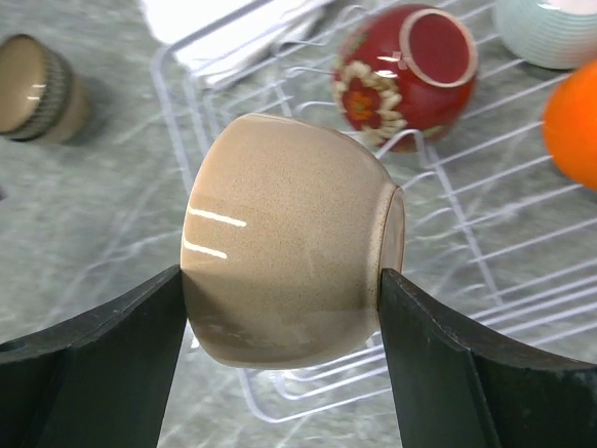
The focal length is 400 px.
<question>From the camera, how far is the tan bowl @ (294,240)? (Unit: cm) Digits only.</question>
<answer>13.3</answer>
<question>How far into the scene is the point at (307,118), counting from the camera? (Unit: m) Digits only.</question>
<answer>0.418</answer>
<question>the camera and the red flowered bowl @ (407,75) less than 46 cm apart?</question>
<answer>yes</answer>
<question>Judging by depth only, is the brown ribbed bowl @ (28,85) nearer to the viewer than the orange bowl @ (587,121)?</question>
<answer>no</answer>
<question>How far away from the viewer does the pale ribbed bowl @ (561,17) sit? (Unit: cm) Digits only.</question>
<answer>30.7</answer>
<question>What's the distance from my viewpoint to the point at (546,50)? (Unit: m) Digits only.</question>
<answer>0.327</answer>
